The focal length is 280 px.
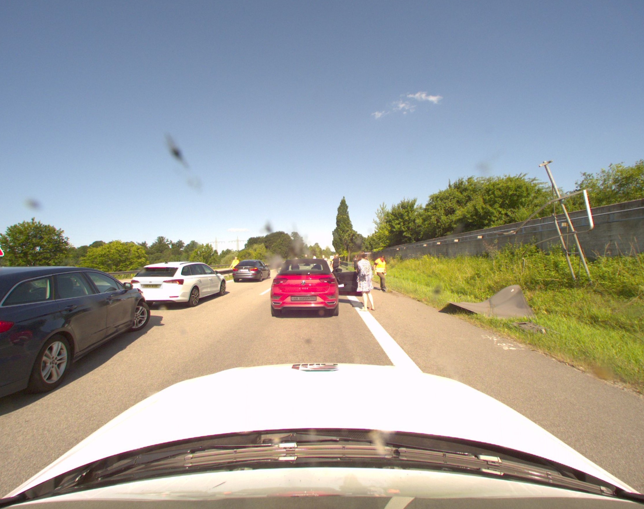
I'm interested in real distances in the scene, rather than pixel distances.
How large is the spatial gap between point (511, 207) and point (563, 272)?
8409 mm

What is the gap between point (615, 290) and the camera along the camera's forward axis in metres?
7.10

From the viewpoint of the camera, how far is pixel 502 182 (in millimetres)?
16568

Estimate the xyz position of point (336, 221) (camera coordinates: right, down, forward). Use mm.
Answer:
(3331, -7616, 65222)

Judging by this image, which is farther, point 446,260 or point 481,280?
point 446,260

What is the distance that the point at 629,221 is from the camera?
8146mm

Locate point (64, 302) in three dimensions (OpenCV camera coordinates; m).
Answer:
(-3.37, 0.62, 3.56)

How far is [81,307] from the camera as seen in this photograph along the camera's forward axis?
12.6 feet

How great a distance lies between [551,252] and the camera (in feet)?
33.6

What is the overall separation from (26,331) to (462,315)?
8.05m

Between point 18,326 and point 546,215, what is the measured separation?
1688 centimetres

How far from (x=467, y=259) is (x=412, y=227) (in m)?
14.1

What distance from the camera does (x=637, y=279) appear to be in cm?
668

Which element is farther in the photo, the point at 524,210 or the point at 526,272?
the point at 524,210

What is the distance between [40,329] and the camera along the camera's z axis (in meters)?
3.07

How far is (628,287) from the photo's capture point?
683 centimetres

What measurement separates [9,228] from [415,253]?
135ft

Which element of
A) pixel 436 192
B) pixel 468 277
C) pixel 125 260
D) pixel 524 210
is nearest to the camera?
pixel 468 277

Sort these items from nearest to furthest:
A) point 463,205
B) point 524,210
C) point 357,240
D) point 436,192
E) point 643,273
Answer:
point 643,273, point 524,210, point 463,205, point 436,192, point 357,240

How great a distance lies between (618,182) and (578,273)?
12.1ft

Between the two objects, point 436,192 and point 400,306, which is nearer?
point 400,306

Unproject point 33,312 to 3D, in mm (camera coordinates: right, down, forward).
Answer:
(-3250, 644, 3042)

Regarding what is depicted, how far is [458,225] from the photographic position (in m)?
18.9
